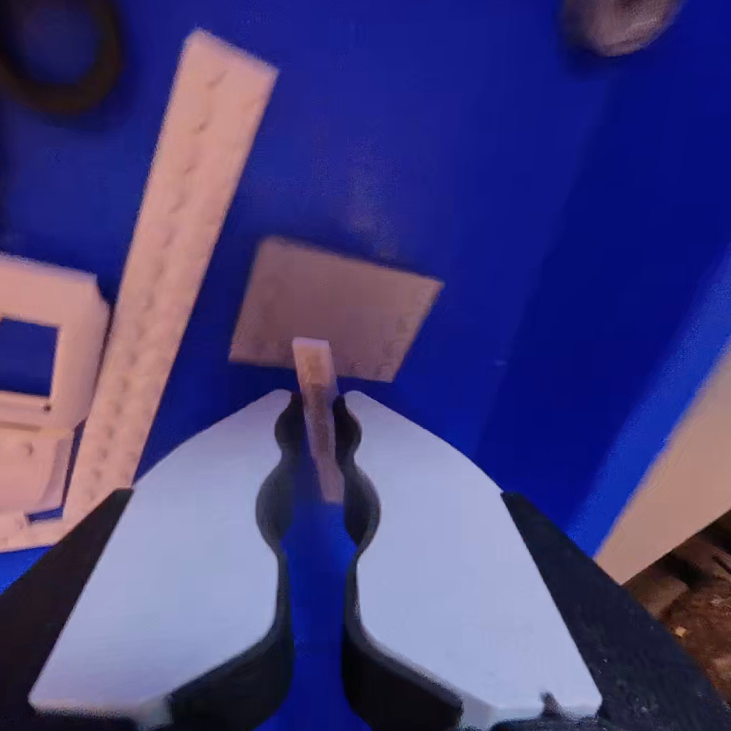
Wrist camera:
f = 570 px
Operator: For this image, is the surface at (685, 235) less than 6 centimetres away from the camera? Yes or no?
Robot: no
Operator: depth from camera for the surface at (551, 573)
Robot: The surface at (551, 573) sits about 8.0 centimetres away.
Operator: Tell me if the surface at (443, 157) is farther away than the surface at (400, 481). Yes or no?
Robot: yes
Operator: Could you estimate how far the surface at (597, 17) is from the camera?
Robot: Approximately 12.4 centimetres.
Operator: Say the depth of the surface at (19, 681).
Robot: Its depth is about 5.8 centimetres.
